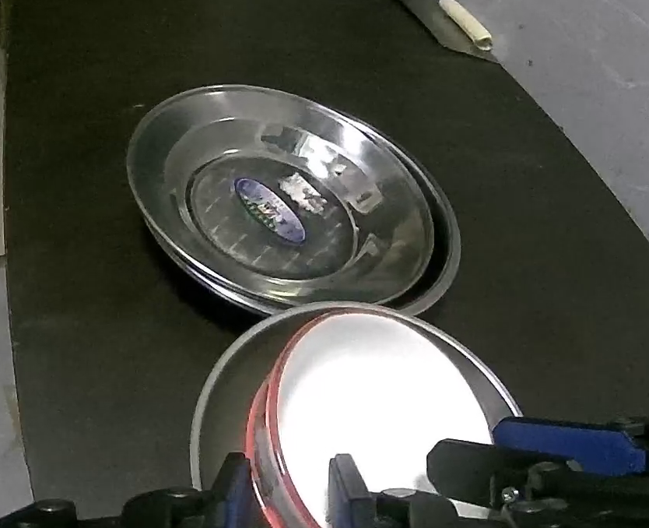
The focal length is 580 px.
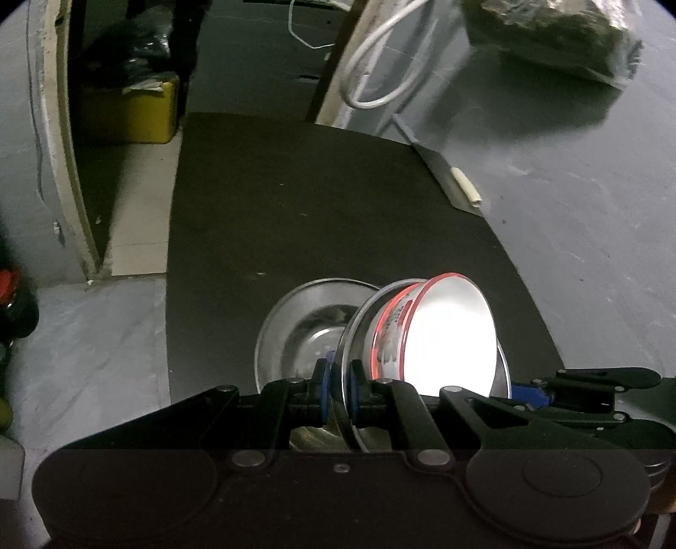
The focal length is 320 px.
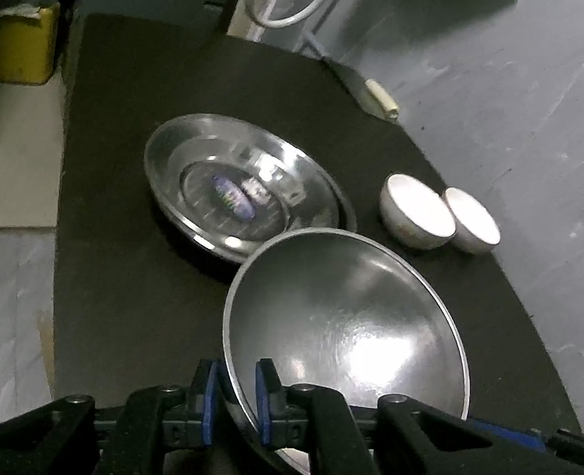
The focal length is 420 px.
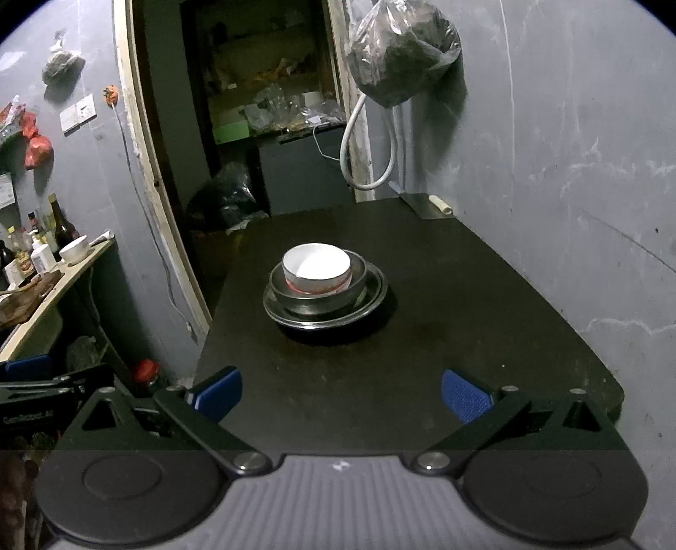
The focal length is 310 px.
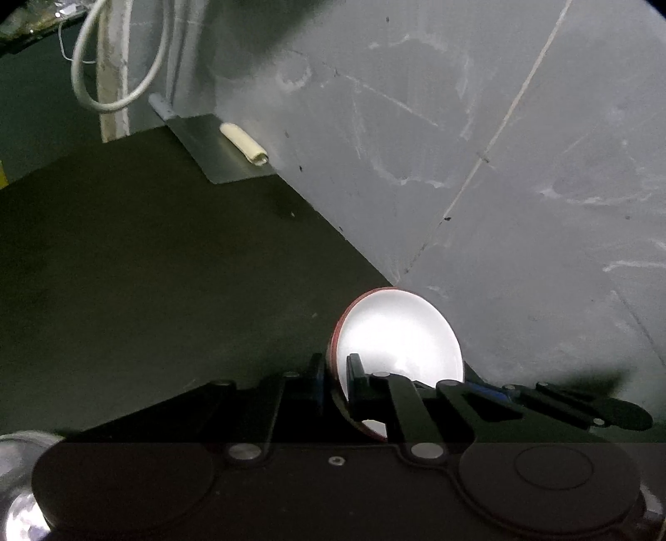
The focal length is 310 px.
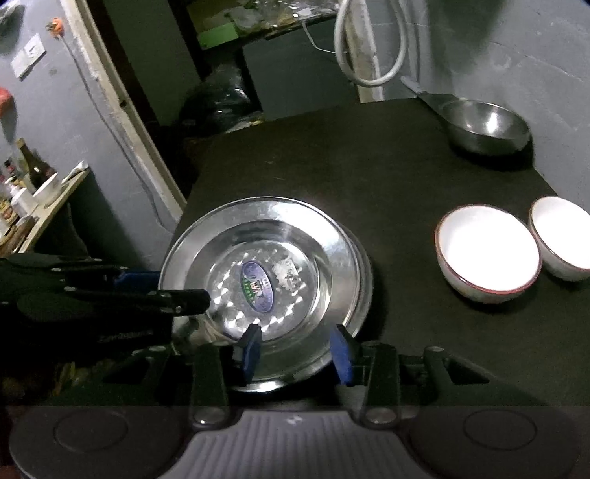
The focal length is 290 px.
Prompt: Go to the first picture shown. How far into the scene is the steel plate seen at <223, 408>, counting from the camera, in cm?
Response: about 17.0 cm

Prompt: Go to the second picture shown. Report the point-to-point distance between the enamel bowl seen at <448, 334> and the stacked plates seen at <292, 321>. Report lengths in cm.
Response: about 11.1 cm

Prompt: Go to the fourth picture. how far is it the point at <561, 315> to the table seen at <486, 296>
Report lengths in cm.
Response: about 11.7 cm

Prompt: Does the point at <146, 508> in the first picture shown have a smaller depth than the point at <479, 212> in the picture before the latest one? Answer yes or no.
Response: yes

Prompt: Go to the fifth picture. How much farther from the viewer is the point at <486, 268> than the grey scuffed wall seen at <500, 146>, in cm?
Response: about 4.7 cm

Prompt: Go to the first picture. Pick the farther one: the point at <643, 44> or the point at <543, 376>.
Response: the point at <643, 44>

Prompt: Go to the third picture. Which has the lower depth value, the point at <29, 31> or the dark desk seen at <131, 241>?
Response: the dark desk seen at <131, 241>

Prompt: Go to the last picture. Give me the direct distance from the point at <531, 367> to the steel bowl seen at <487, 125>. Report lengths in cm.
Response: about 30.9 cm

